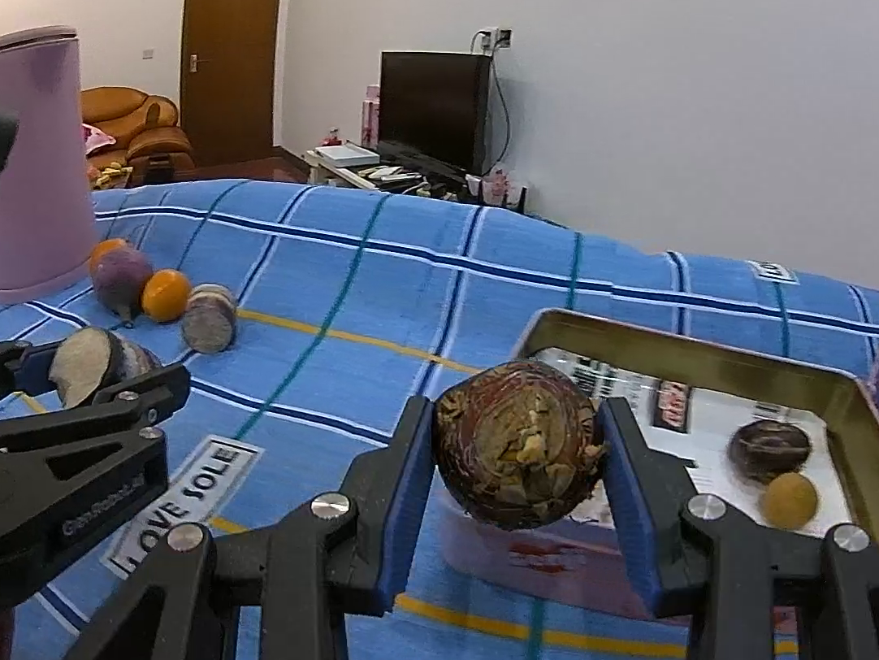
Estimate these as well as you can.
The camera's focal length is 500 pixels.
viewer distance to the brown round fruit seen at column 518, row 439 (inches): 4
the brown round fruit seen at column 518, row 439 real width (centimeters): 4
